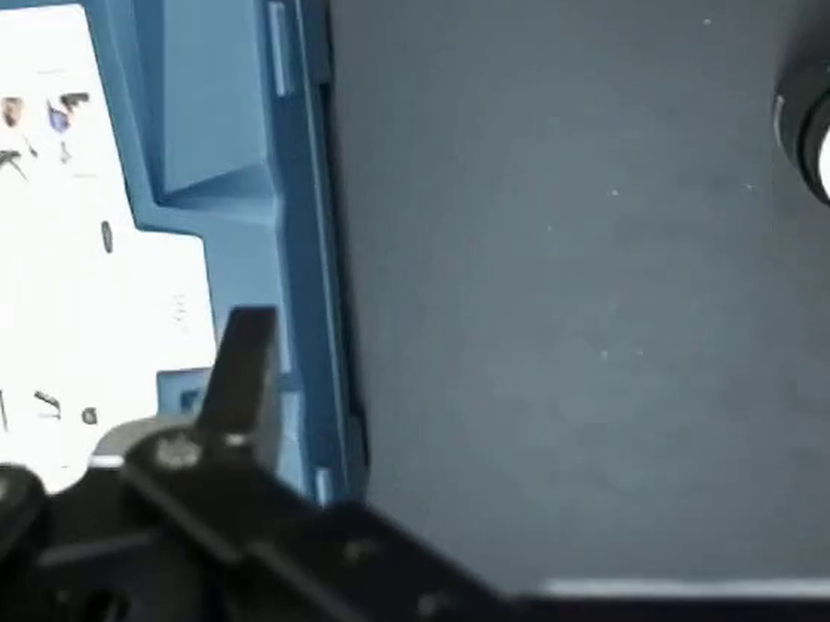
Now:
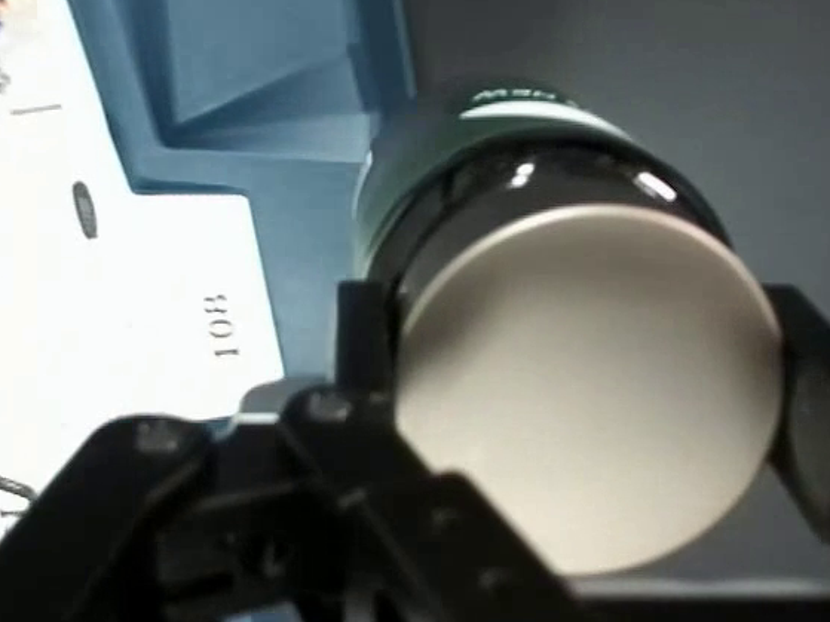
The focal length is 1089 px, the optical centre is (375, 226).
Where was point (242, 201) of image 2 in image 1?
[199, 241]
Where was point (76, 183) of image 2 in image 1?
[103, 221]
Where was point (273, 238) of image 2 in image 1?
[215, 265]
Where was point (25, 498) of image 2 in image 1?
[58, 408]
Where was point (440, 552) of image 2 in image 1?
on the gripper
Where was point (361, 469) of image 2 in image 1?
on the gripper
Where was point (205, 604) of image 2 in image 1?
on the gripper
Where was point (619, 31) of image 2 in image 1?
[463, 151]
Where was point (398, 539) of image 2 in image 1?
on the gripper
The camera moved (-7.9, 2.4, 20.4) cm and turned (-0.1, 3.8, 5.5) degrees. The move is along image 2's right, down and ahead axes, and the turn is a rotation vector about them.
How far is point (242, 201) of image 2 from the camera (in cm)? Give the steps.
Match in image 1: (199, 241)
Lens distortion: small
Corrected for the turn = (199, 241) rotated by (0.1, -3.8, -5.5) degrees = (126, 260)
Shift in x = 126 - 242 = -116 px
Pixels from centre = 126 - 375 = -249 px
Depth = (focal length * move right - pixels from centre * move ahead) / shift = (1089 * (-7.9) - (-249) * 20.4) / (-116) = (-8603.1 - (-5079.6)) / (-116) = -3523.5 / (-116) = 30.4 cm
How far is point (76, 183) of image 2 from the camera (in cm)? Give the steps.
Match in image 1: (103, 221)
Lens distortion: small
Corrected for the turn = (103, 221) rotated by (0.1, -3.8, -5.5) degrees = (26, 249)
Shift in y = 249 - 183 = 66 px
Pixels from centre = 249 - 226 = 23 px
Depth = (focal length * move down - pixels from centre * move ahead) / shift = (1089 * 2.4 - 23 * 20.4) / 66 = (2613.6 - 469.2) / 66 = 2144.4 / 66 = 32.5 cm
